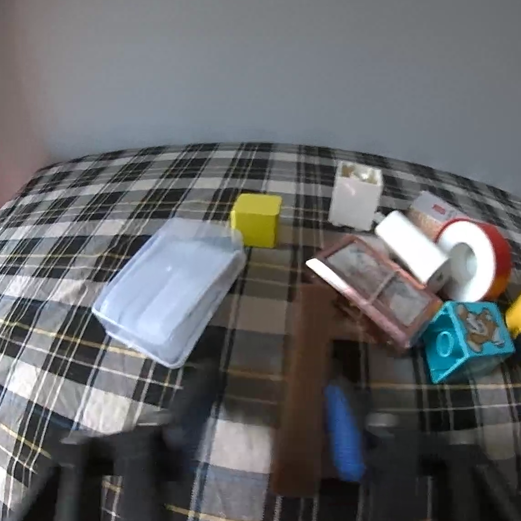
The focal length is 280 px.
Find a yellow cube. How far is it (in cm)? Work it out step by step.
Pixel: (255, 212)
Edges: (230, 216), (277, 222)
Apparent span = √((277 - 230)² + (222 - 216)²) = 47 px
Real span ≈ 2.9 cm
Depth = focal length × real span / apparent span = 280 × 2.9 / 47 = 17.3 cm
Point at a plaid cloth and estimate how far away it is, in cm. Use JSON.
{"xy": [38, 375], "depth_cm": 11.7}
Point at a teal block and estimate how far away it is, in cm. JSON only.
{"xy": [465, 338], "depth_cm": 10.4}
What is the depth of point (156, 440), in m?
0.066
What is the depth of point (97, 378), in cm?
12.1
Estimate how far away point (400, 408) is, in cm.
11.6
